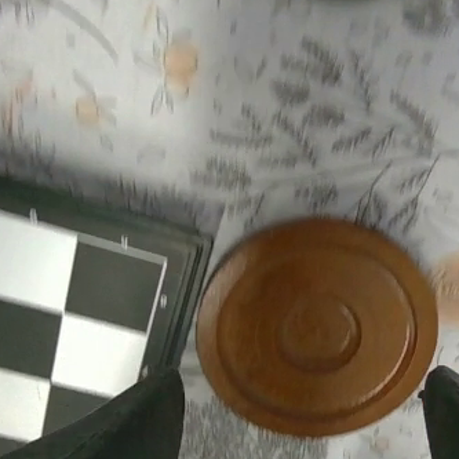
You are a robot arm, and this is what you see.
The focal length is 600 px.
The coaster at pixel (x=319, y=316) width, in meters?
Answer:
0.108 meters
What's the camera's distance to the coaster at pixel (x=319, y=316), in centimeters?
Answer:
27.0 centimeters
